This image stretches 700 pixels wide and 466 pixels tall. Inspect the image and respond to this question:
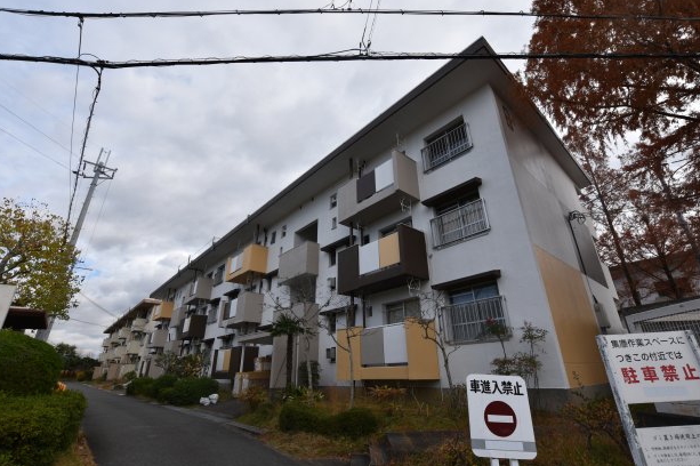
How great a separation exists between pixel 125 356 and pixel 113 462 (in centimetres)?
4881

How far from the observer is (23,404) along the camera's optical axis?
6025mm

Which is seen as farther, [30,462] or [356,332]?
[356,332]

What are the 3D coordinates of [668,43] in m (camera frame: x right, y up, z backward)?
(6.93, 4.12, -7.31)

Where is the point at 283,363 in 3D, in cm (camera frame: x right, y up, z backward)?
(-312, -615, -1614)

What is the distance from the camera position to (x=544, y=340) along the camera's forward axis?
8.89m

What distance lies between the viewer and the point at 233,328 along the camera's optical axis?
23281 millimetres

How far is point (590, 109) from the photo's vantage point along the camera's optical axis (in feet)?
29.1

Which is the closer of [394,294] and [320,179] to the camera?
[394,294]

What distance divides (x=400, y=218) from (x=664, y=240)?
14.9 meters

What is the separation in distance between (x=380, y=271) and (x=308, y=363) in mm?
5062

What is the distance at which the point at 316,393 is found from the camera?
13037mm

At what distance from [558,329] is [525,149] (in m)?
7.46

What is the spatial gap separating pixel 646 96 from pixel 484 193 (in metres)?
4.68

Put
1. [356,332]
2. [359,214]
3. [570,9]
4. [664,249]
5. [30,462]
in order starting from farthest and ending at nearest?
[664,249]
[359,214]
[356,332]
[570,9]
[30,462]

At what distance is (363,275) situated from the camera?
13.1 metres

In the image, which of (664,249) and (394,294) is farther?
(664,249)

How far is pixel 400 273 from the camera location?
1164 cm

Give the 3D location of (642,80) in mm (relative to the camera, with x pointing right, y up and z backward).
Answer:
(7088, 3702, -8158)

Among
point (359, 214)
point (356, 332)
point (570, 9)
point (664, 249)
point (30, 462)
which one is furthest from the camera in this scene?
point (664, 249)

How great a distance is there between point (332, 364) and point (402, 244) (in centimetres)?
652

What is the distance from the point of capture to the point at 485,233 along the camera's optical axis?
10904mm

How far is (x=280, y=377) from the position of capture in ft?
52.2
